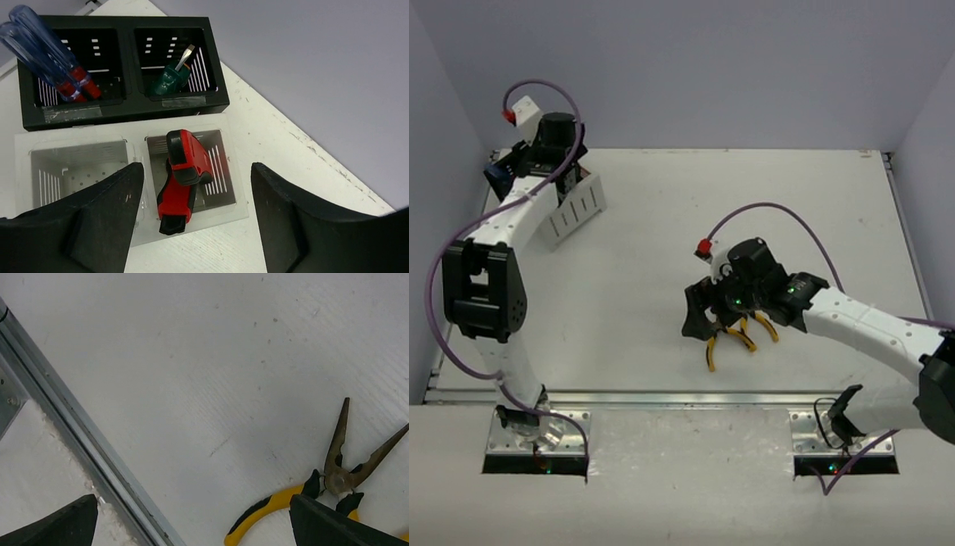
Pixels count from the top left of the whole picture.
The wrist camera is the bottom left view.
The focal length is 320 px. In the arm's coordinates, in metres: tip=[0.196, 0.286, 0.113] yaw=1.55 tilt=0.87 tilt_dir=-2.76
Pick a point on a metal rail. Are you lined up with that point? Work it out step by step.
Metal rail: pixel (119, 474)
Spot straight below the gripper: (257, 472)
Error right in the image ≈ -0.140 m
Error up in the image ≈ -0.010 m
Image right, in the arm's axes = (cos(yaw), sin(yaw)) = (cos(1.55), sin(1.55)) = (0.021, 1.000)
Image up, in the arm's axes = (-sin(yaw), cos(yaw)) = (-1.000, 0.021)
Move = error right × image right + error up × image up = -0.140 × (0.021, 1.000) + (-0.010) × (-1.000, 0.021) = (0.007, -0.140) m
Goal = tip + move = (0.196, 0.286) + (0.007, -0.140) = (0.203, 0.146) m
Length of the move = √(0.007² + (-0.140)²) = 0.140 m
Lined up (within 0.02 m)? 0.140 ≥ 0.02, so no
